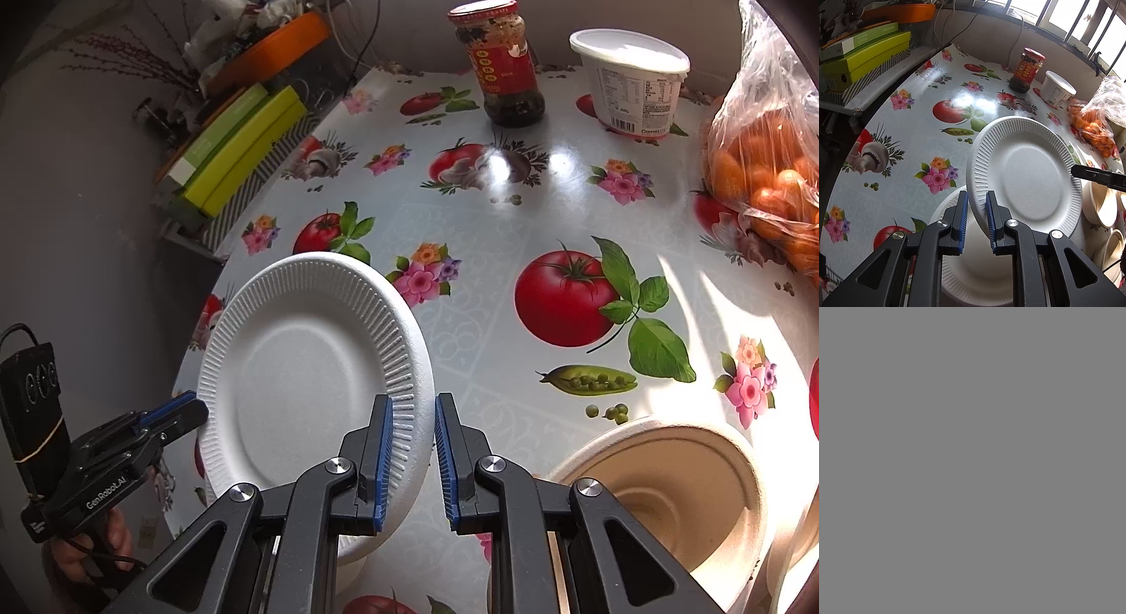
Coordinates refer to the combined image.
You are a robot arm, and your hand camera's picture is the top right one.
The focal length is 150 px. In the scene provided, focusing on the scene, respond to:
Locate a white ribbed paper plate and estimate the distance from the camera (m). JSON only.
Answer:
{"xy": [1023, 177], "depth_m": 0.150}

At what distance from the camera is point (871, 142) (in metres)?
0.20

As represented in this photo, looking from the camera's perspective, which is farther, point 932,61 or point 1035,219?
point 932,61

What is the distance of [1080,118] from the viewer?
0.35 m

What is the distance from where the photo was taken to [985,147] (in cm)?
14.5

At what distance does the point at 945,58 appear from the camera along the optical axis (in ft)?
1.25

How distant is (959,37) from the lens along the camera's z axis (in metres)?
0.47

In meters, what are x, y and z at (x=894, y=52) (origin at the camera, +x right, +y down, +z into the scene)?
(-0.246, -0.320, 0.323)

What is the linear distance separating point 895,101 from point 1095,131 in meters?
0.55

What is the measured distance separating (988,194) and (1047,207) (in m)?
0.08

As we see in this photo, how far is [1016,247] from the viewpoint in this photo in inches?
2.37

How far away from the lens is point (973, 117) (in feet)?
0.92

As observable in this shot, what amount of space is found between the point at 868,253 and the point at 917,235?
0.14 meters

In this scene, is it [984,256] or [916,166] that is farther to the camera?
[916,166]

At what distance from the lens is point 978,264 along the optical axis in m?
0.14

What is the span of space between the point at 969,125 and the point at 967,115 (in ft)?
0.08

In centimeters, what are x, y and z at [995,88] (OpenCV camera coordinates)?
(6.2, -18.0, 37.0)

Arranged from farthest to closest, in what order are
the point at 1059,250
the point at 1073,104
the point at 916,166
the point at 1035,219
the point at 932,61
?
the point at 1073,104 > the point at 932,61 > the point at 916,166 > the point at 1035,219 > the point at 1059,250
